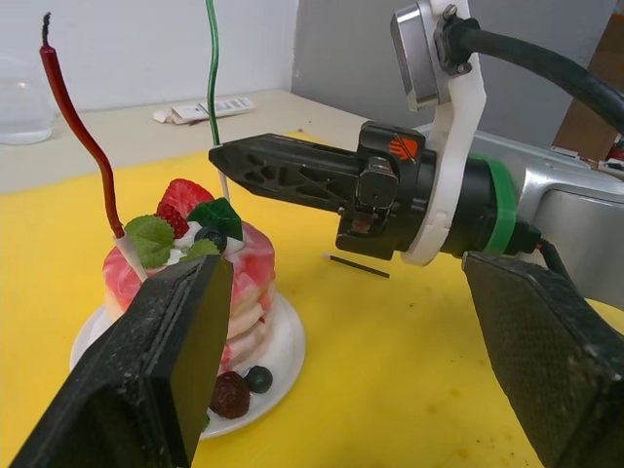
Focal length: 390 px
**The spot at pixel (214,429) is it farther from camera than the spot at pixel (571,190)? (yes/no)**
Yes.

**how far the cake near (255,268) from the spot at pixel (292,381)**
They're about 2.6 inches apart.

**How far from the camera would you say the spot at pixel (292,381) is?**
It's roughly 8.2 inches from the lens.

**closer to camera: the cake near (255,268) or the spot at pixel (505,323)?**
The spot at pixel (505,323).

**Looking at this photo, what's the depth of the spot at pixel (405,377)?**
9.0 inches, roughly.

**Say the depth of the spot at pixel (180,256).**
It's 6.9 inches away.

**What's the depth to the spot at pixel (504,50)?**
It's about 4.5 inches away.

